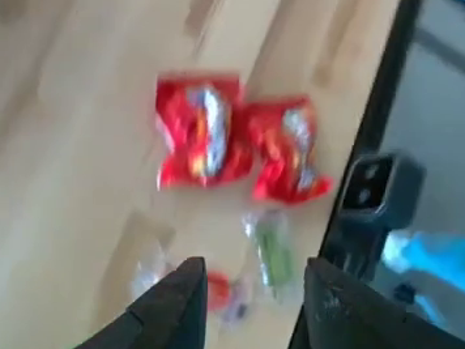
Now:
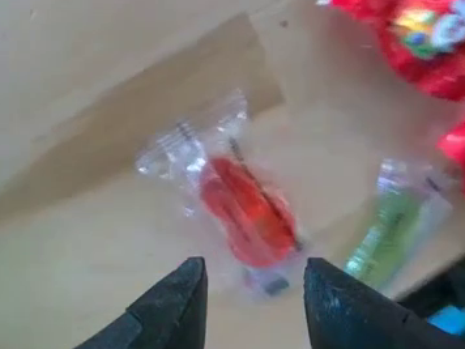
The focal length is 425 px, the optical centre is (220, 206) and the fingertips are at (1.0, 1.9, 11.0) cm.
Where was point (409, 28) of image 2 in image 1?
[198, 169]
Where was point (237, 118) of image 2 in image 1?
[160, 250]
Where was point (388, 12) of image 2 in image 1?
[186, 170]
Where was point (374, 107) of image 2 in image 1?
[217, 203]
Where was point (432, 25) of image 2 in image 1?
[206, 161]
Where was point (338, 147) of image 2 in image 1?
[215, 231]
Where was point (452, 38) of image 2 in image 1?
[217, 160]
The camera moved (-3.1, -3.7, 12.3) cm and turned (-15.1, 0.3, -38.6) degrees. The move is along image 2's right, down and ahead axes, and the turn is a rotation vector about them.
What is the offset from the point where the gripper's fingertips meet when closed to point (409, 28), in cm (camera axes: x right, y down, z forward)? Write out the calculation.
Same point in image 1: (198, 169)
Lens distortion: small
Corrected for the turn = (198, 169) rotated by (15.1, -0.3, 38.6) degrees = (262, 52)
Disparity in x = 262 - 409 = -147 px
Pixels from centre = 262 - 220 = 42 px
Depth = (focal length * move right - pixels from centre * move ahead) / disparity = (425 * (-3.1) - 42 * 12.3) / (-147) = (-1317.5 - 516.6) / (-147) = -1834.1 / (-147) = 12.5 cm
Right of the camera = (x - centre x) * depth / focal length = (409 - 220) * 12.5 / 425 = 5.6 cm
Down from the camera = (y - centre y) * depth / focal length = (28 - 206) * 12.5 / 425 = -5.2 cm
From the fingertips = (right, down, depth) - fingertips = (5.6, -5.2, 12.5) - (1.0, 1.9, 11.0) = (4.6, -7.1, 1.5) cm
Would closing now pinch that exact spot? no
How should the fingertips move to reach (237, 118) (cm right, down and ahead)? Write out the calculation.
Same point in image 1: (160, 250)
Lens distortion: small
Corrected for the turn = (160, 250) rotated by (15.1, -0.3, 38.6) degrees = (179, 97)
Disparity in x = 179 - 237 = -58 px
Pixels from centre = 179 - 220 = -41 px
Depth = (focal length * move right - pixels from centre * move ahead) / disparity = (425 * (-3.1) - (-41) * 12.3) / (-58) = (-1317.5 - (-504.3)) / (-58) = -813.2 / (-58) = 14.0 cm
Right of the camera = (x - centre x) * depth / focal length = (237 - 220) * 14.0 / 425 = 0.6 cm
Down from the camera = (y - centre y) * depth / focal length = (118 - 206) * 14.0 / 425 = -2.9 cm
From the fingertips = (right, down, depth) - fingertips = (0.6, -2.9, 14.0) - (1.0, 1.9, 11.0) = (-0.4, -4.8, 3.0) cm
Would closing now pinch that exact spot? no
